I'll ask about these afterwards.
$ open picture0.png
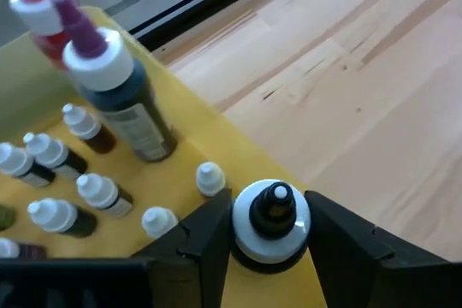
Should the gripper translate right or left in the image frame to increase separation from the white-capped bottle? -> right
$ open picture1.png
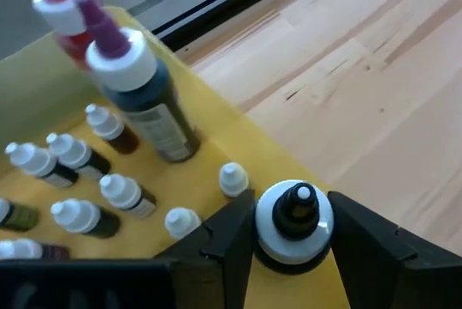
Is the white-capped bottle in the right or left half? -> left
